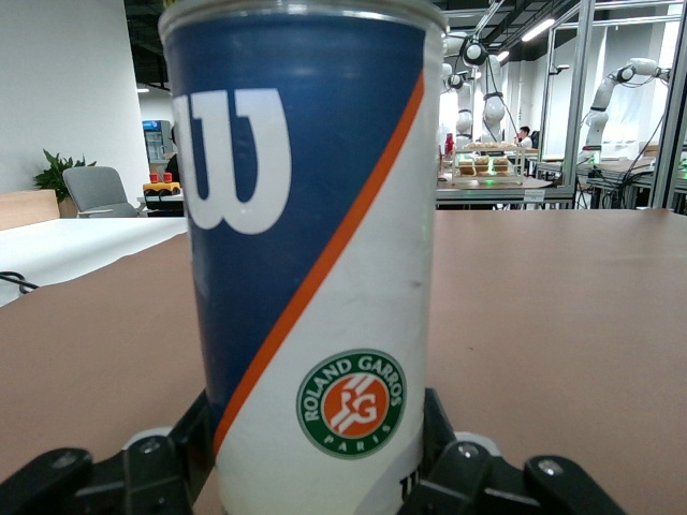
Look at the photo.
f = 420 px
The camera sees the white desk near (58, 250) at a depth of 83.9 centimetres.
